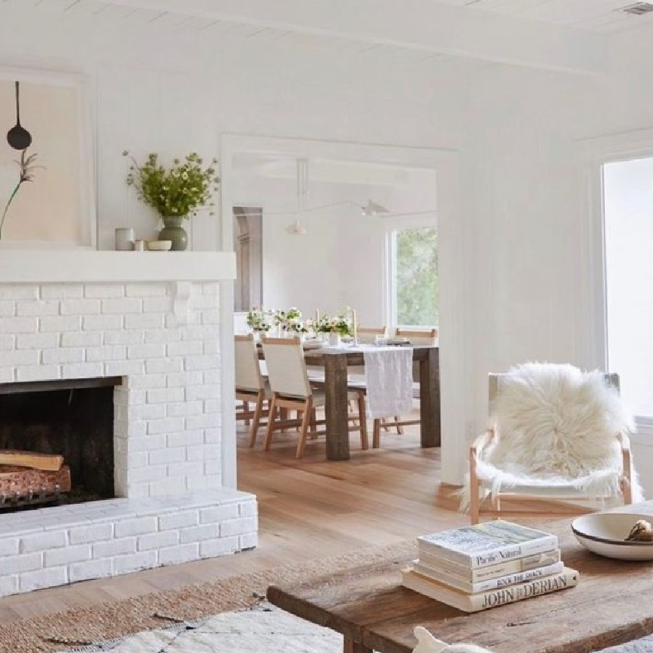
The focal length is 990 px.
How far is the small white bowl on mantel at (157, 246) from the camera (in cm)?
455.1
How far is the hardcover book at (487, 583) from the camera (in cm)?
229.5
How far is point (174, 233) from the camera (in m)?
4.61
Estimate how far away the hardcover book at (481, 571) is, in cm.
230.1
